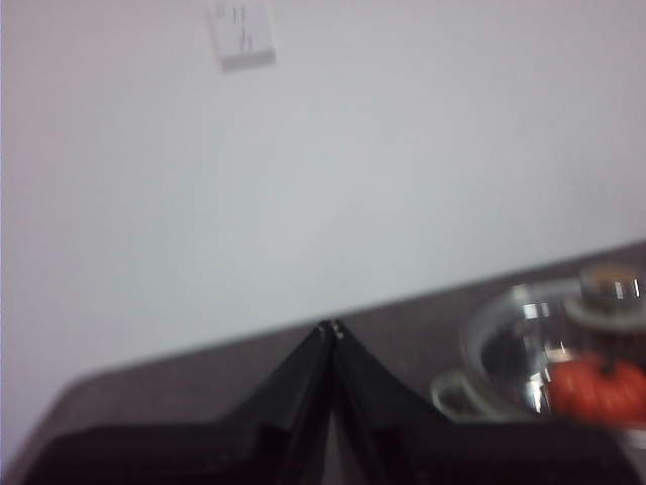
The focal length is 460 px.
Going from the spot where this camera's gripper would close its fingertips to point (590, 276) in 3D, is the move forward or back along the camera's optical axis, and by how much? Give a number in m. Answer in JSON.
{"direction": "forward", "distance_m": 0.236}

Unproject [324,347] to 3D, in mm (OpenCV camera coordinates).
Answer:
(-1, 25, 112)

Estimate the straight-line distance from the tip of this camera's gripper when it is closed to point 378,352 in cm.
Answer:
60.1

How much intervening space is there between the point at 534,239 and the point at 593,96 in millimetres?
280

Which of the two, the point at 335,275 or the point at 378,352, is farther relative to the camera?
the point at 335,275

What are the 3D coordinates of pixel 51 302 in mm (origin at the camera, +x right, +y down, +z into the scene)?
(-468, 100, 774)

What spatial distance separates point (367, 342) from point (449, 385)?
1.204ft

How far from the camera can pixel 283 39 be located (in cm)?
71.7

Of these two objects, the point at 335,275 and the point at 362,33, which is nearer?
the point at 362,33

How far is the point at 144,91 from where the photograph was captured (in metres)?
0.706

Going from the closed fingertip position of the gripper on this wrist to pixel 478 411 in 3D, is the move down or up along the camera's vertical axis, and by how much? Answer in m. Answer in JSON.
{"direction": "down", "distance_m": 0.101}

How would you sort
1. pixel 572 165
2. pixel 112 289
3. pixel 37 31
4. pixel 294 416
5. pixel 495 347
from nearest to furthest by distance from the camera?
1. pixel 294 416
2. pixel 495 347
3. pixel 37 31
4. pixel 112 289
5. pixel 572 165

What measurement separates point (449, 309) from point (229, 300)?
0.393 m

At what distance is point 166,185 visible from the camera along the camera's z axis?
0.753 m

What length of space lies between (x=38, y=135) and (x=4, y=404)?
18.52 inches

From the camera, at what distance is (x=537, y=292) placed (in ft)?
1.565

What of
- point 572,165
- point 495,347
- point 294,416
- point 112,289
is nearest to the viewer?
point 294,416

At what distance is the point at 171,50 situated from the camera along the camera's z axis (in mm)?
696

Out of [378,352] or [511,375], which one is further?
[378,352]

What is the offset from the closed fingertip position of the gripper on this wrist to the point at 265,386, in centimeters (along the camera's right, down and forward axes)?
(-1.3, 0.2, -3.9)

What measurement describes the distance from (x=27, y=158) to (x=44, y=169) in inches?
1.10

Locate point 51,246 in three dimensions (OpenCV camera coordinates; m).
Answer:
(-0.453, 0.005, 0.749)

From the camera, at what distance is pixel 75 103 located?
695mm

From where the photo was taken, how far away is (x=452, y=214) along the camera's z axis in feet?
2.823

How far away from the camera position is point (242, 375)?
71.9cm

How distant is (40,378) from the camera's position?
79.8cm

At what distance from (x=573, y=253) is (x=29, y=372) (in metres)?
1.043
